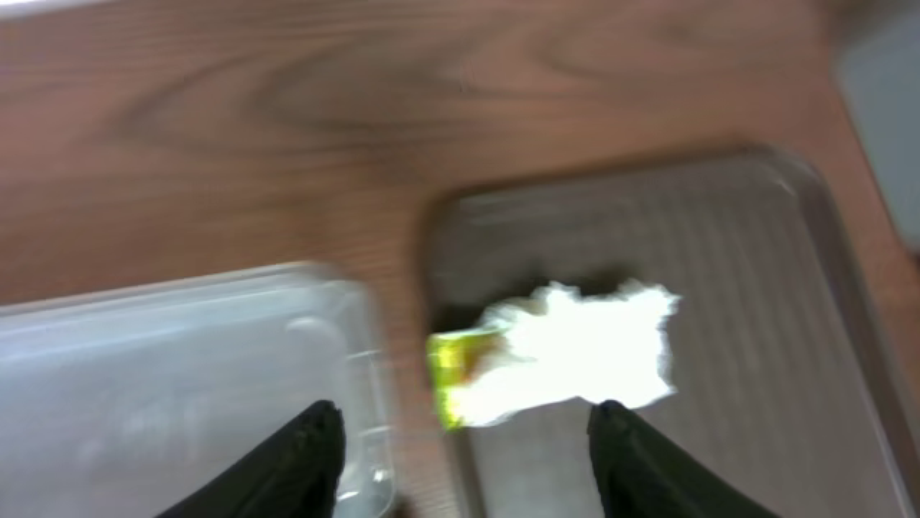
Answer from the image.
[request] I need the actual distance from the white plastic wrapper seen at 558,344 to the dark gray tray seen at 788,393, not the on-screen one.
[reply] approximately 17.0cm
